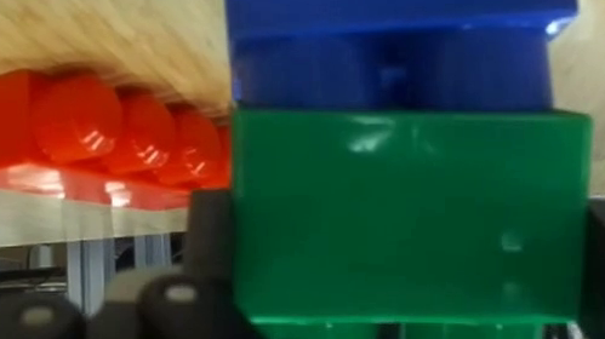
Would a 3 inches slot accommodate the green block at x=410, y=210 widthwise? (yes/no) Yes.
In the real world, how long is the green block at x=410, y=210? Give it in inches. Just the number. 2.3
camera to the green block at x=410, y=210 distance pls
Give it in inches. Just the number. 5.8
